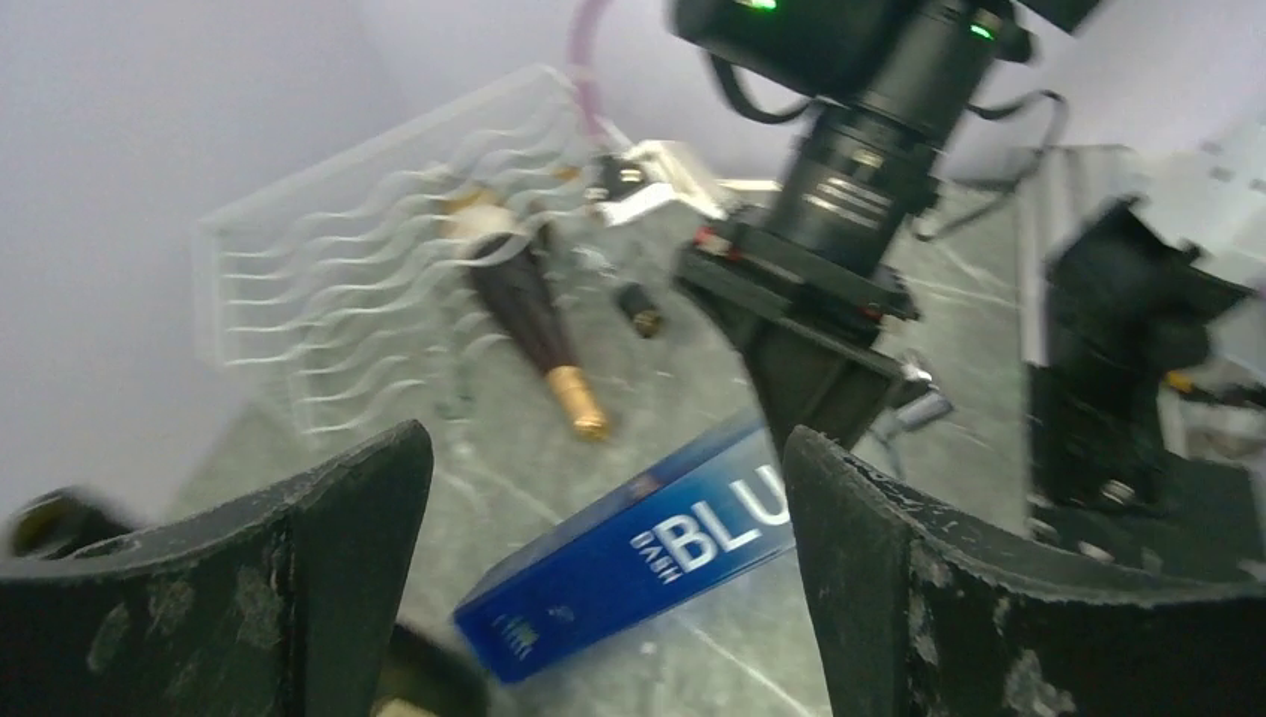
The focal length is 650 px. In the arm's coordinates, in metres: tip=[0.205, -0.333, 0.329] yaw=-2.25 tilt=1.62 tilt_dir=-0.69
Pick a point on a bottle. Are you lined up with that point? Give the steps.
Bottle: at (523, 299)
Going straight down, the gripper lands: below the picture
Gap right in the picture ~ -0.153 m
Gap up in the picture ~ 0.343 m
Picture right, in the arm's axes = (cos(yaw), sin(yaw)) = (cos(-2.25), sin(-2.25)) = (-0.628, -0.778)
Picture up, in the arm's axes = (-sin(yaw), cos(yaw)) = (0.778, -0.628)
Move = gap right * picture right + gap up * picture up = -0.153 * (-0.628, -0.778) + 0.343 * (0.778, -0.628) = (0.363, -0.096) m
Goal = tip + move = (0.205, -0.333) + (0.363, -0.096) = (0.568, -0.429) m
Distance to move = sqrt(0.363**2 + (-0.096)**2) = 0.375 m
Lined up (within 0.02 m)? 0.375 >= 0.02, so no
